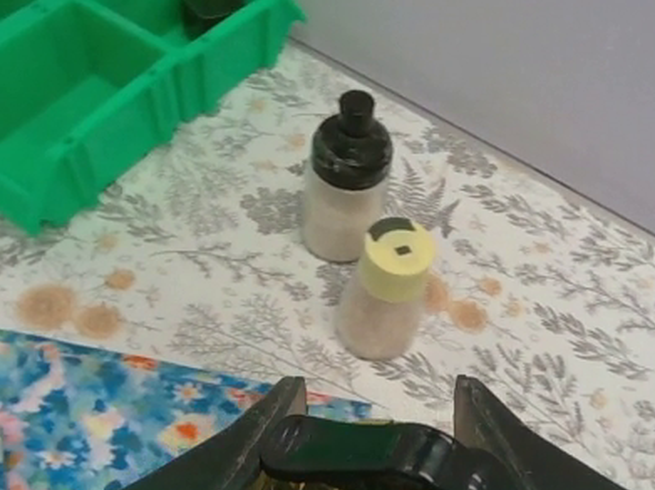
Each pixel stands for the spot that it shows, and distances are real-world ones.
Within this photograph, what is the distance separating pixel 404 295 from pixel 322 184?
10.6 cm

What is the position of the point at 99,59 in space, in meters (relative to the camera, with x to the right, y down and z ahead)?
(-0.199, -0.162, 0.613)

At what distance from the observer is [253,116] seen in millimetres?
638

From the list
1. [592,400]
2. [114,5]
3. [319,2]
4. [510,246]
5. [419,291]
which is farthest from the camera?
[319,2]

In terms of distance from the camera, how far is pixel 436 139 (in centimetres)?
64.5

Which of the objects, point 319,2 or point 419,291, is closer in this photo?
point 419,291

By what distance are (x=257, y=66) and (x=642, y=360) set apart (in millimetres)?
452

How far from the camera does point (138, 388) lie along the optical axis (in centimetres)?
45.1

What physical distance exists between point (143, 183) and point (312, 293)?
6.97 inches

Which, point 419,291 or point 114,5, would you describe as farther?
point 114,5

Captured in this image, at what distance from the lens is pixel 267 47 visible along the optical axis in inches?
26.02

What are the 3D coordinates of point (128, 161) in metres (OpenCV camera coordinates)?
(-0.164, -0.068, 0.571)

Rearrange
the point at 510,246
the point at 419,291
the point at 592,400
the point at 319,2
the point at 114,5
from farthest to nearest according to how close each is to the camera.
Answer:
the point at 319,2, the point at 114,5, the point at 510,246, the point at 592,400, the point at 419,291

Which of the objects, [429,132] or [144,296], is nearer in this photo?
[144,296]

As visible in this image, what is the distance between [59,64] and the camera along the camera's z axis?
59.7 cm

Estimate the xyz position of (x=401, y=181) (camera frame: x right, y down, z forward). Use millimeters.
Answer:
(68, -57, 606)

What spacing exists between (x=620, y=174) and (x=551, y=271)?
0.428 feet

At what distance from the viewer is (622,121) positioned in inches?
22.57

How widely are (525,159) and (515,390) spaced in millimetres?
268

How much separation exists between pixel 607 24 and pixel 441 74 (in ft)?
0.553

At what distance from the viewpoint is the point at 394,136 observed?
642 mm

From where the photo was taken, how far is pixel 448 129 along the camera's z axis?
25.79 inches

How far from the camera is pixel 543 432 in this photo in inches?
18.40
